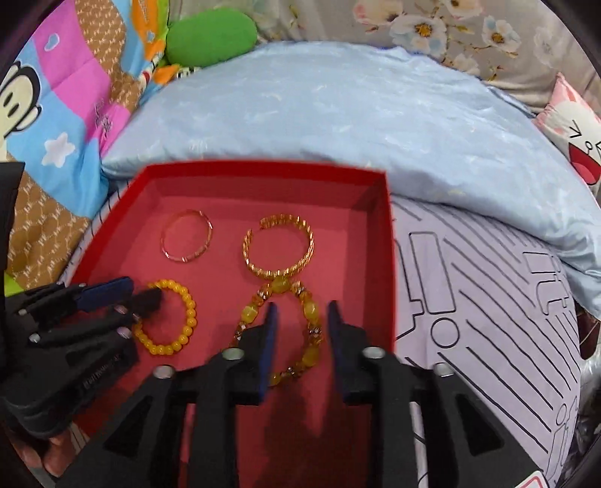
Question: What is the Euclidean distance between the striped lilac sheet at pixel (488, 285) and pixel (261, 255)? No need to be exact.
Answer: 8 inches.

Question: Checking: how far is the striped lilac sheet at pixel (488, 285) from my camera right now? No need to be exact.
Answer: 6 inches.

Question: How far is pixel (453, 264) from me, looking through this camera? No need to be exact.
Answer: 7 inches.

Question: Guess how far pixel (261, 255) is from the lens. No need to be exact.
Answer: 7 inches.

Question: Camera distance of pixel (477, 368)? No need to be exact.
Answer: 5 inches.

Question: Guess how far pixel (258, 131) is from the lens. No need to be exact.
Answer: 9 inches.

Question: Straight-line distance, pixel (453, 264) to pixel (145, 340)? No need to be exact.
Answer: 10 inches.

